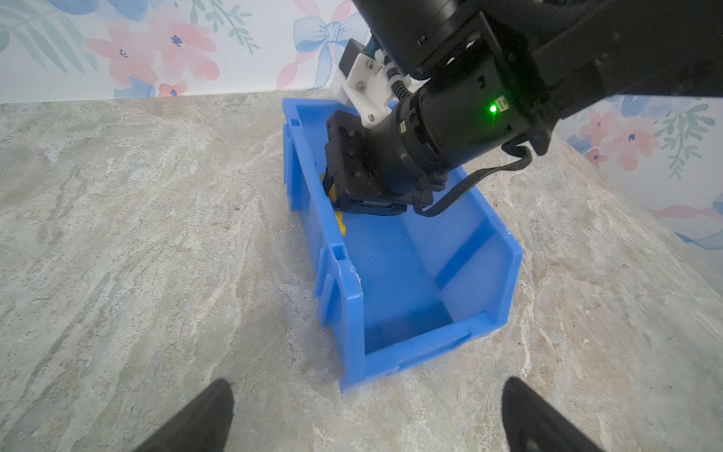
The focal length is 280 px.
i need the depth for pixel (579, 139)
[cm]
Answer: about 66.2 centimeters
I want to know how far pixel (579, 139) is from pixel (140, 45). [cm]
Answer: about 86.8 centimeters
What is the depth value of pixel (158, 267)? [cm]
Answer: about 26.4 centimeters
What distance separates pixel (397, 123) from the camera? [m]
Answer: about 0.183 meters
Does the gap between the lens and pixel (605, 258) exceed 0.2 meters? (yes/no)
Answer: yes
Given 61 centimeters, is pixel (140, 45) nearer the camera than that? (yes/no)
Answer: yes
